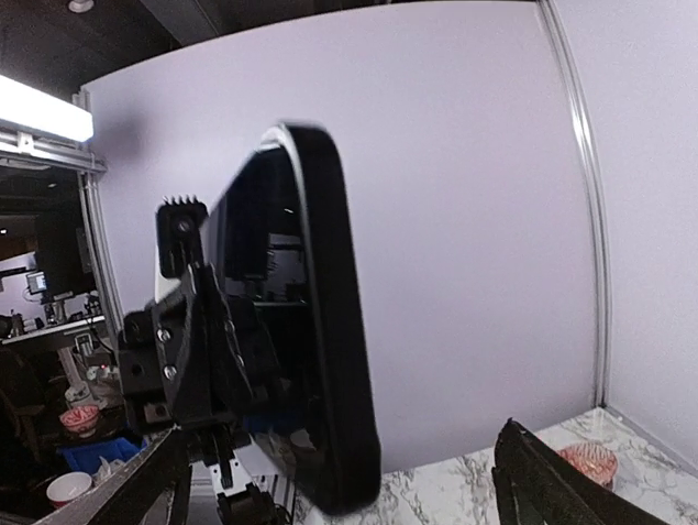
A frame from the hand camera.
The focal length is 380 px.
Where along the depth axis is the spot at column 29, row 287, counting from the camera?
a. 9.4 feet
b. 5.4 feet
a
Where along the depth axis is the spot at column 475, row 397, counting from the camera?
a. 2.5 feet
b. 9.7 feet
c. 4.9 feet
a
Where along the depth axis is the spot at column 32, row 422, counting from the camera?
a. 1.1 feet
b. 2.2 feet
c. 4.5 feet
c
Where along the depth axis is the spot at column 502, row 206, counting from the camera?
a. 2.3 feet
b. 1.3 feet
c. 0.7 feet
a
